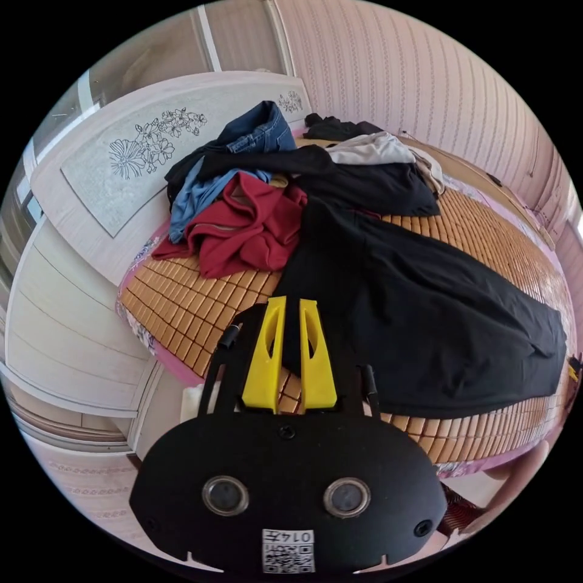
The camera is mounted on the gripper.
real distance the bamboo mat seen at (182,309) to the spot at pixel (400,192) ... 50 cm.
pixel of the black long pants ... (438,316)
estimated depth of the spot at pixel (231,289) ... 28 cm.
